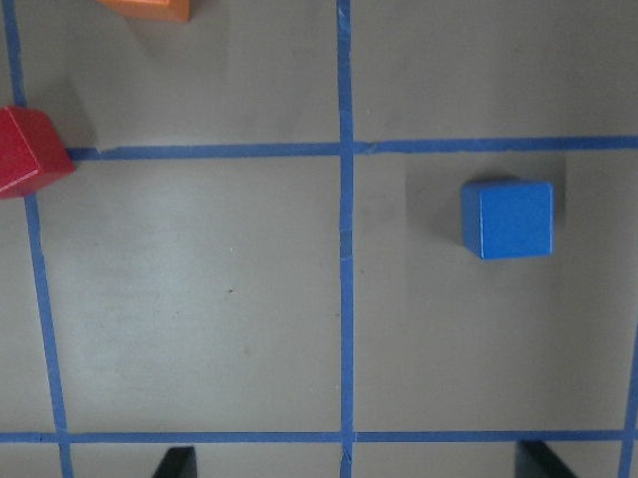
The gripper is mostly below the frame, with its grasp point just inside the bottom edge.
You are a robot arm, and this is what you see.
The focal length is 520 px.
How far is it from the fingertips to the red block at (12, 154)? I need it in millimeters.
320 mm
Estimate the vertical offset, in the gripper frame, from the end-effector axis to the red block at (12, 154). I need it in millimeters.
Up 116 mm
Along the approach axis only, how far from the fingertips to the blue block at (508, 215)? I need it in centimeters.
20.1 cm
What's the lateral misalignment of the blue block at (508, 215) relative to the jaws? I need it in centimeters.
Right 11.9 cm
